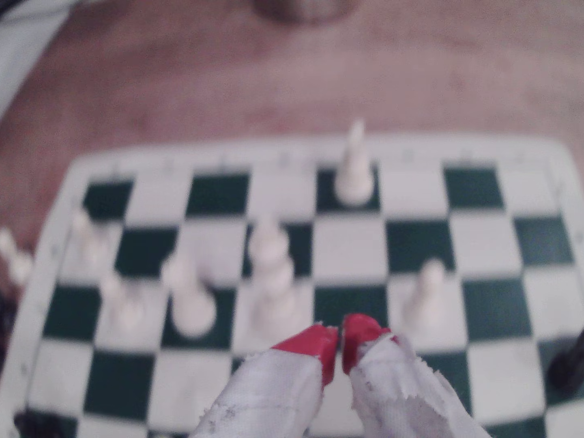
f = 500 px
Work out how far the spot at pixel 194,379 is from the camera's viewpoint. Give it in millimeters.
220 millimeters.
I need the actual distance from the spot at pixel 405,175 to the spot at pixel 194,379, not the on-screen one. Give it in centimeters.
approx 16.2 centimeters
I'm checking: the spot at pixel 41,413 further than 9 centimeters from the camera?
yes
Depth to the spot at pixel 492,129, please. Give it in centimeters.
30.7 centimeters from the camera.
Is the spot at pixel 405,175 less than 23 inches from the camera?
yes
